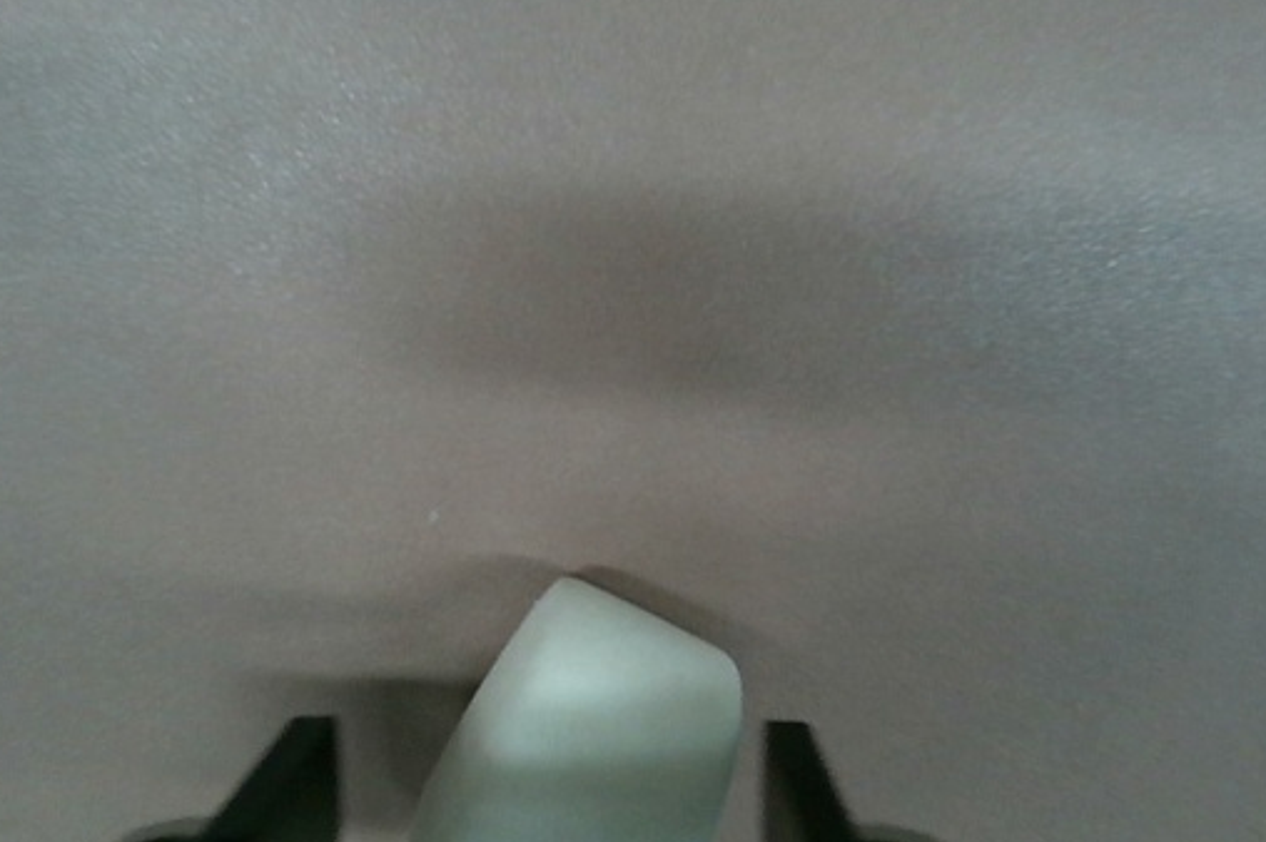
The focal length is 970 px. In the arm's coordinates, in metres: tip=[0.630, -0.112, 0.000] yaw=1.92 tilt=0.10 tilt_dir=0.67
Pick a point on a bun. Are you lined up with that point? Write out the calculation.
Bun: at (571, 823)
Spot straight below the gripper: (547, 796)
Error right in the image ≈ 0.005 m
Error up in the image ≈ 0.011 m (as if seen from straight overhead; perspective puts the point's pixel below the landing spot)
Image right, in the arm's axes = (cos(yaw), sin(yaw)) = (cos(1.92), sin(1.92)) = (-0.342, 0.940)
Image up, in the arm's axes = (-sin(yaw), cos(yaw)) = (-0.940, -0.342)
Move = error right * image right + error up * image up = 0.005 * (-0.342, 0.940) + 0.011 * (-0.940, -0.342) = (-0.012, 0.001) m
New position = tip + move = (0.630, -0.112) + (-0.012, 0.001) = (0.618, -0.111) m
Length of the move = sqrt((-0.012)^2 + 0.001^2) = 0.012 m
Lined up (within 0.02 m)? 0.012 < 0.02, so yes
